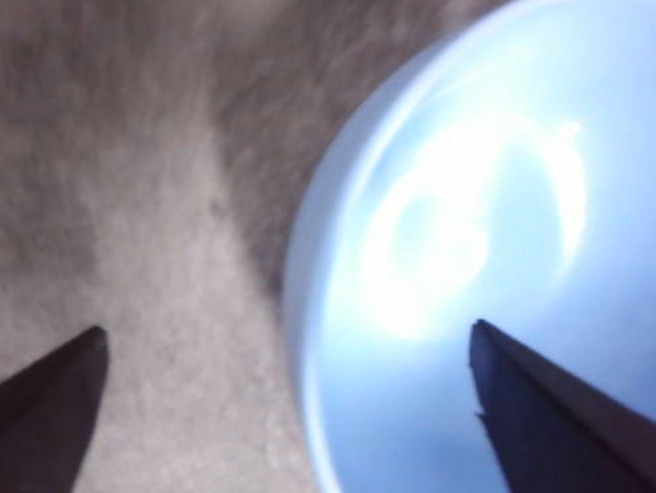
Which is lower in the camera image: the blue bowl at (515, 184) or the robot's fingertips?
The robot's fingertips
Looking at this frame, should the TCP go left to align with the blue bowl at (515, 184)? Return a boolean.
False
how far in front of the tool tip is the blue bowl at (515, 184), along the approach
~54 millimeters
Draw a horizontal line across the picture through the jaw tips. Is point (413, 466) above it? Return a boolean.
False
